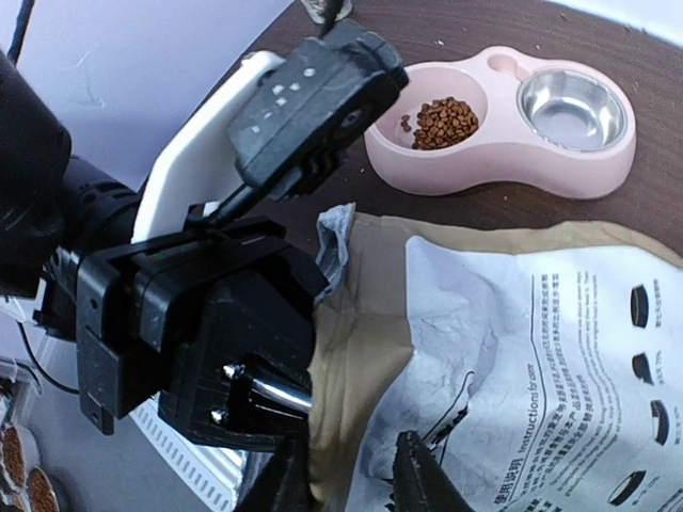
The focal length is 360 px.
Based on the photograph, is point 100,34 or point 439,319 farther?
point 100,34

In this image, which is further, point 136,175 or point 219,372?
point 136,175

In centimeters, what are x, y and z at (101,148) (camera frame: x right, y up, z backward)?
(-40.6, 17.4, -48.9)

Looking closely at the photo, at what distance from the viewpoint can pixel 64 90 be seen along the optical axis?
0.400 m

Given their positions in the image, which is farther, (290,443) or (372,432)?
(372,432)

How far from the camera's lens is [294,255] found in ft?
0.437

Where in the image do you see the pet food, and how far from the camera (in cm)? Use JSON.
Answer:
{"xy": [443, 120], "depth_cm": 37.2}

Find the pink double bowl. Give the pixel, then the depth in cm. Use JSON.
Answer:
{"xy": [502, 176], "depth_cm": 33.6}

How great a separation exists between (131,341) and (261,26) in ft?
2.403

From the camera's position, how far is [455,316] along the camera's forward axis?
0.410 ft

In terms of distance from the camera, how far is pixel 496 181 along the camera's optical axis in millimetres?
346

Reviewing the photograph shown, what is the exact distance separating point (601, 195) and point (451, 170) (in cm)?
16.2

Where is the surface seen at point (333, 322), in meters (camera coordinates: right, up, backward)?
(-0.004, -0.022, -0.115)

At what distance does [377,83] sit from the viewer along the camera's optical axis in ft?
0.281

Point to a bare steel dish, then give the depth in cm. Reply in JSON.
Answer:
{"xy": [571, 107], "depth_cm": 32.6}

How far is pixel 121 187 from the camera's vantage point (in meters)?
0.138

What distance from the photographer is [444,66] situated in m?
0.357

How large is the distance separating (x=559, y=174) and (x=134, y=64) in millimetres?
633

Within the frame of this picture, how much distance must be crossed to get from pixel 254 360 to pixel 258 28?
2.370 feet

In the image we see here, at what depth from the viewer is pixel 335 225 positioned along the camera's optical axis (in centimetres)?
15.6
